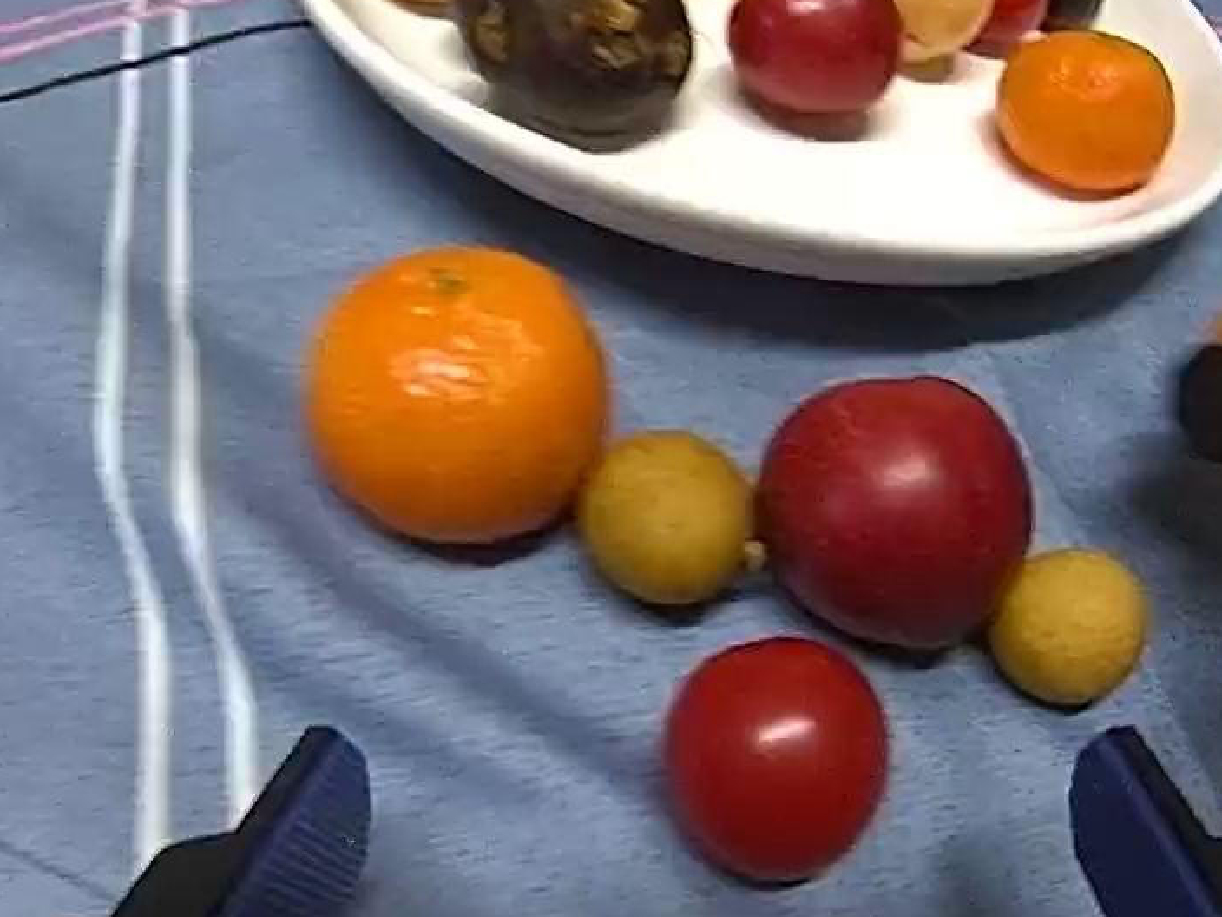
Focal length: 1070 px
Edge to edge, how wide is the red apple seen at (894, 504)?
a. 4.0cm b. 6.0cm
a
